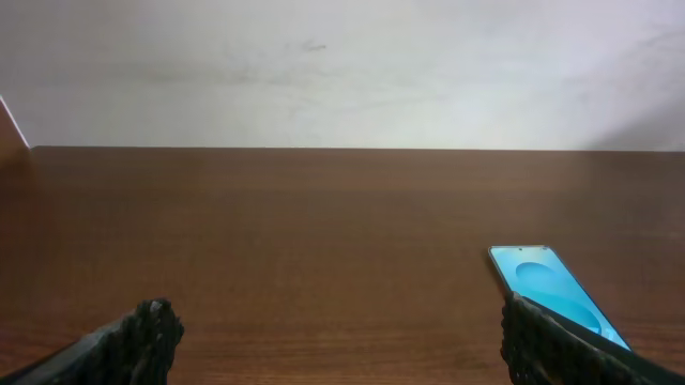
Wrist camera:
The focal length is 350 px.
tool tip to the phone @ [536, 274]: 31.3 centimetres
